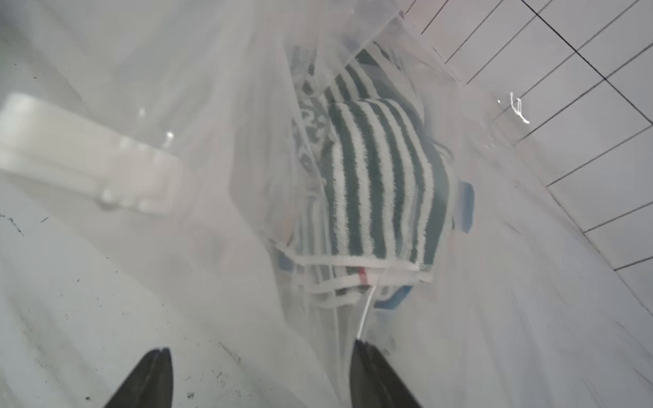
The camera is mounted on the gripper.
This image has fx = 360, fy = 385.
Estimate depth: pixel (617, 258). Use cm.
59.3 cm, roughly.
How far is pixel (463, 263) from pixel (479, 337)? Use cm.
Roughly 7.8 cm.
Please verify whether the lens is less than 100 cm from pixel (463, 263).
yes
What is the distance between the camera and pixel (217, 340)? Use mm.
Maybe 289 mm.
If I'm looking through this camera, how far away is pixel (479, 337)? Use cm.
42.8 cm.
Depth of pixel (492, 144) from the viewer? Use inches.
I'd estimate 25.7 in.
